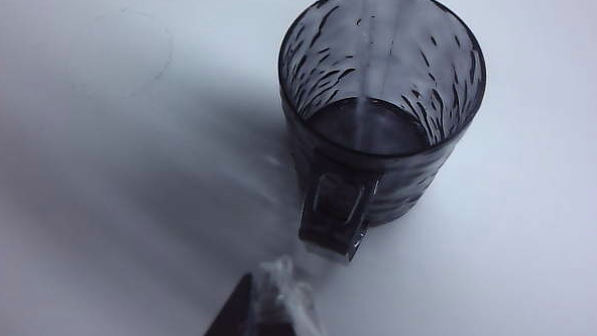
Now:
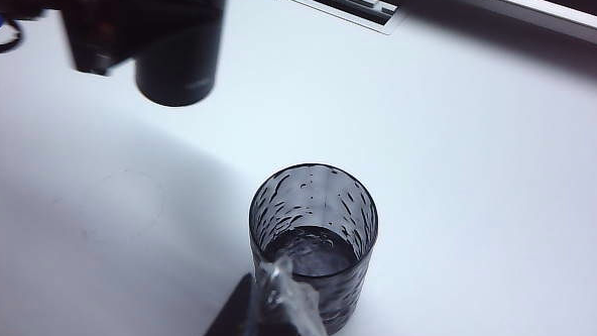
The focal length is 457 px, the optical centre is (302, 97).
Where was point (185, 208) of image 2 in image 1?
[199, 59]
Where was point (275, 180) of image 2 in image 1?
[319, 11]
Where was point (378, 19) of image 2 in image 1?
out of view
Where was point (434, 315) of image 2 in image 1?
[533, 203]
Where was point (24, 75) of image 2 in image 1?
out of view
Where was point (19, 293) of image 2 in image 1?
out of view
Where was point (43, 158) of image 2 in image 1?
out of view
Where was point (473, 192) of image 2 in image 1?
[594, 43]
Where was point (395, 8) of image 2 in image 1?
out of view
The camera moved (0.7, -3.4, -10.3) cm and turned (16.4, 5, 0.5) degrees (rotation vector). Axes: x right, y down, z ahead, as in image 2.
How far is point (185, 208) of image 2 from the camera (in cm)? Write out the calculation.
Same point in image 1: (199, 59)
Lens distortion: small
With the camera's turn undone = (199, 59) rotated by (-16.4, -5, -0.5) degrees = (154, 193)
Parallax in x = 154 - 185 = -31 px
Pixels from centre = 154 - 302 = -148 px
Depth = (focal length · move right - pixels from centre · move ahead) / parallax = (457 · 0.7 - (-148) · (-10.3)) / (-31) = (319.9 - 1524.4) / (-31) = -1204.5 / (-31) = 38.9 cm
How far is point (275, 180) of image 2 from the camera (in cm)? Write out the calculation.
Same point in image 1: (319, 11)
Lens distortion: small
With the camera's turn undone = (319, 11) rotated by (-16.4, -5, -0.5) degrees = (279, 143)
Parallax in y = 143 - 180 = -37 px
Pixels from centre = 143 - 97 = 46 px
Depth = (focal length · move down - pixels from centre · move ahead) / parallax = (457 · (-3.4) - 46 · (-10.3)) / (-37) = (-1553.8 - (-473.8)) / (-37) = -1080 / (-37) = 29.2 cm
